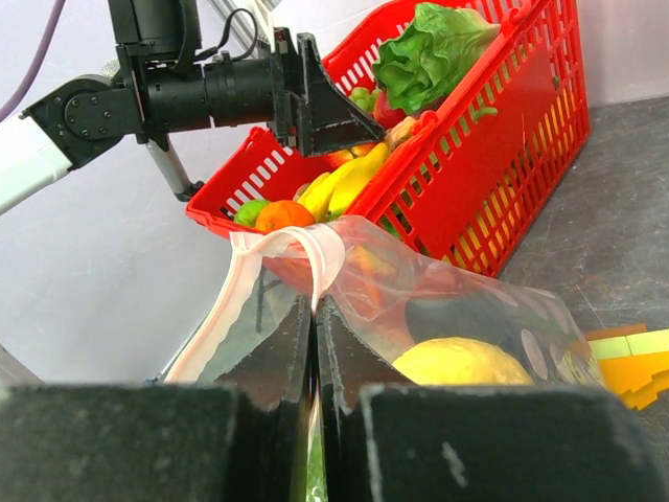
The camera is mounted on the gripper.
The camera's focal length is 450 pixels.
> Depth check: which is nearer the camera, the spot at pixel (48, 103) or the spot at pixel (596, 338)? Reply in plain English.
The spot at pixel (48, 103) is nearer.
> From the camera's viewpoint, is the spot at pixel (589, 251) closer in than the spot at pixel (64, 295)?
yes
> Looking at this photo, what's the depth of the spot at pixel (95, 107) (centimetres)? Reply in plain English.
About 34.7cm.
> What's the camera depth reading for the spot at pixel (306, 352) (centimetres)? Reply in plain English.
Approximately 9.8cm.
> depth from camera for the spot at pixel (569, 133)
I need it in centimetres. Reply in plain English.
Close to 56.0cm.
